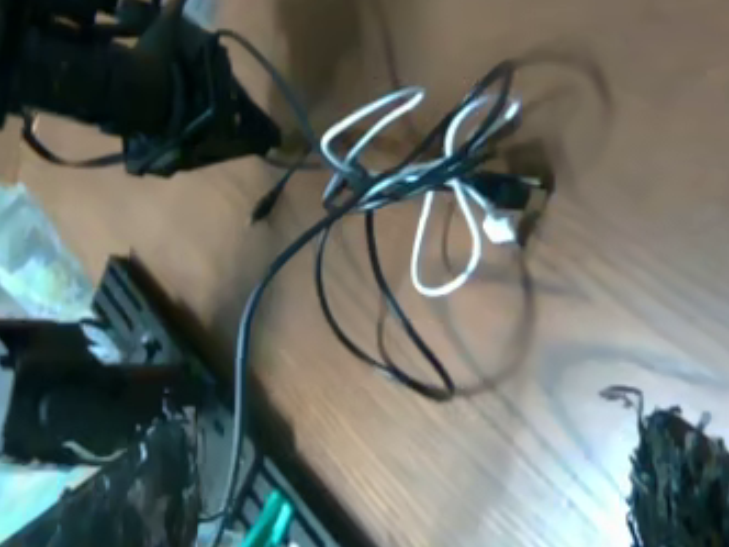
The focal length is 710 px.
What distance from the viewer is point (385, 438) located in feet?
1.482

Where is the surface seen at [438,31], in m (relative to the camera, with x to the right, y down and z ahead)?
(0.049, -0.158, 0.455)

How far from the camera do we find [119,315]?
664mm

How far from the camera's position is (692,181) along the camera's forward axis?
1.080 ft

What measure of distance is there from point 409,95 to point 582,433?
9.45 inches

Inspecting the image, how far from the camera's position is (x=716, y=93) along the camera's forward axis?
324mm

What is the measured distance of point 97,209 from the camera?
2.558 feet

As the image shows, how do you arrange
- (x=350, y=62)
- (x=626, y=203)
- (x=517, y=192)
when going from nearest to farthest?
1. (x=626, y=203)
2. (x=517, y=192)
3. (x=350, y=62)

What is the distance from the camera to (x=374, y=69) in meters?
0.494

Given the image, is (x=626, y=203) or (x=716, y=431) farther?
(x=626, y=203)

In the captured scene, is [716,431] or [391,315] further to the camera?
[391,315]

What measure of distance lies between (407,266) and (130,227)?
376mm

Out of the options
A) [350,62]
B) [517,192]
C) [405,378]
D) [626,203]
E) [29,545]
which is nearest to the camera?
[29,545]

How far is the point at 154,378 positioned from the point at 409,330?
0.207 m

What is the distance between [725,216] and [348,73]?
29.2 cm

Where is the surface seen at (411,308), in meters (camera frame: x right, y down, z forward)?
(0.030, 0.021, 0.448)

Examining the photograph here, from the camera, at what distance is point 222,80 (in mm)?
458

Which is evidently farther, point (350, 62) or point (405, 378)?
point (350, 62)

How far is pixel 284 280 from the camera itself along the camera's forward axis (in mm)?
539

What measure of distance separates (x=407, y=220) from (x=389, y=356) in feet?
0.286

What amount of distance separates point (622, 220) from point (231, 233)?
0.341 metres

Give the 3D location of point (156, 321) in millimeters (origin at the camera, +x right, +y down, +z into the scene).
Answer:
(-173, 39, 611)

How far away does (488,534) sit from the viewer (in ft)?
1.283
